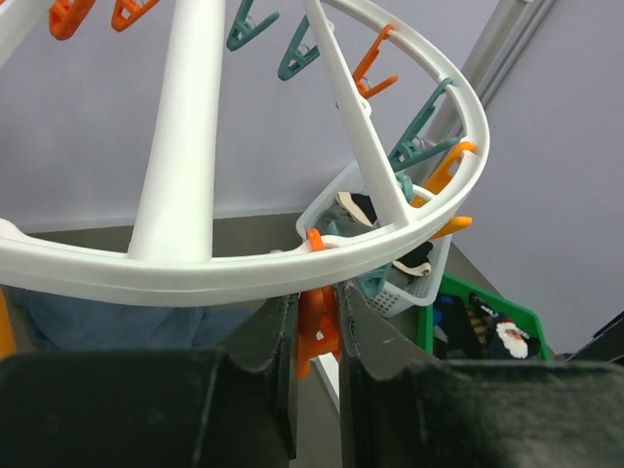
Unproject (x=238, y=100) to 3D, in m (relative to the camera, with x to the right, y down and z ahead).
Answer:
(-0.132, -0.224, 0.637)

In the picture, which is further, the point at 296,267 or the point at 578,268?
the point at 578,268

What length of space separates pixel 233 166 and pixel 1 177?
0.351m

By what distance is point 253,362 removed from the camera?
7.0 centimetres

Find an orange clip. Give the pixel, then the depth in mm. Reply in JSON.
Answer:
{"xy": [314, 327], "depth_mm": 124}

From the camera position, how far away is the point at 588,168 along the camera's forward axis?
2.428 ft

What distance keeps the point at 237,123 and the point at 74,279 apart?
0.612m

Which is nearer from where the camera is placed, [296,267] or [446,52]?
[296,267]

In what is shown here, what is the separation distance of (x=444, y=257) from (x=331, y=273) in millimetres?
660

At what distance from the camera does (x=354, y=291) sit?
0.406 ft

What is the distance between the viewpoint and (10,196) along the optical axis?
0.565 meters

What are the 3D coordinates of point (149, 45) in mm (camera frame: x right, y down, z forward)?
(-229, -259, 516)

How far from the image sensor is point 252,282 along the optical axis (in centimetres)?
10.7

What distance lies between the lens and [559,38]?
76.7 centimetres

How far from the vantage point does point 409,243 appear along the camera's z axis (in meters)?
0.139

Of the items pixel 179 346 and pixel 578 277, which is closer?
pixel 179 346

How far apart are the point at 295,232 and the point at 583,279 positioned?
1.938 ft

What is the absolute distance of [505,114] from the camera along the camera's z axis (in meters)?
0.871
